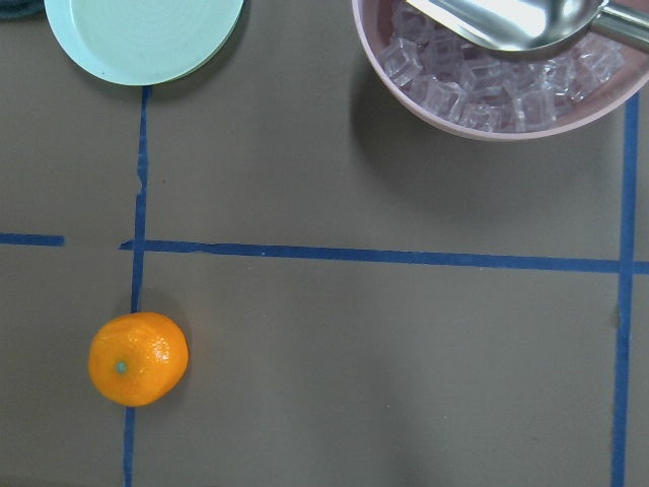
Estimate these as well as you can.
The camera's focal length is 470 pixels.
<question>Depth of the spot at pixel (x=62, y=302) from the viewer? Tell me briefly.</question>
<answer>It's about 42.6 centimetres away.</answer>
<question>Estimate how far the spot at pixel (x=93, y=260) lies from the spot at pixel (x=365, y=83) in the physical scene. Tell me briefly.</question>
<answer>Just about 28.6 centimetres.</answer>
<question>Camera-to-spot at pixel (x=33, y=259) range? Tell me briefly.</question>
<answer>The camera is 43.0 centimetres from the spot at pixel (x=33, y=259).</answer>
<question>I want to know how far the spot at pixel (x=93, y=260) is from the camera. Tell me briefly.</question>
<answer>Close to 42.3 centimetres.</answer>
